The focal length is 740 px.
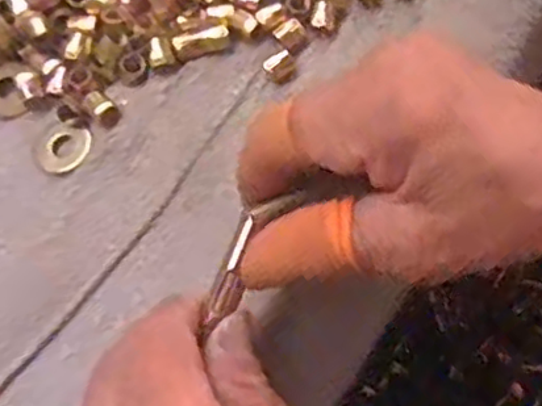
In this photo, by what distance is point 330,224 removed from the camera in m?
0.217

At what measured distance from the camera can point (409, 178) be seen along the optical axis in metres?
0.201

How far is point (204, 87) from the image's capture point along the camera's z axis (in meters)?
0.287

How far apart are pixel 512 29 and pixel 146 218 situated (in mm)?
154

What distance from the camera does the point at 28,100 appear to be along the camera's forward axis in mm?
300

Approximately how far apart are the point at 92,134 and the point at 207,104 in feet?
0.139

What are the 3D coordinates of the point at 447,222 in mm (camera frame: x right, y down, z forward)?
(49, 6, 203)

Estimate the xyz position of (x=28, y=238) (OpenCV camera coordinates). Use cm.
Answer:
(-8.2, 1.1, 28.7)

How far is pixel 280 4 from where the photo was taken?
28.5cm

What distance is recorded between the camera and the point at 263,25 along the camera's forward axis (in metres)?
0.286

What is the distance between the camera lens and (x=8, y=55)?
30.1 cm

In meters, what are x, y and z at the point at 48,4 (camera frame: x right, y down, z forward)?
(-0.082, -0.077, 0.299)

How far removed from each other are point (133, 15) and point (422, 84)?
0.134 metres

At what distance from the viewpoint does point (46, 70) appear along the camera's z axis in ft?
0.983

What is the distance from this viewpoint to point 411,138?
197 millimetres

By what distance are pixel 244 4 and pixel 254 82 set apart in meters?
0.032

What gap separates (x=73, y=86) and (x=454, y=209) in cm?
16.1

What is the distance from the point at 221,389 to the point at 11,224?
0.115 metres
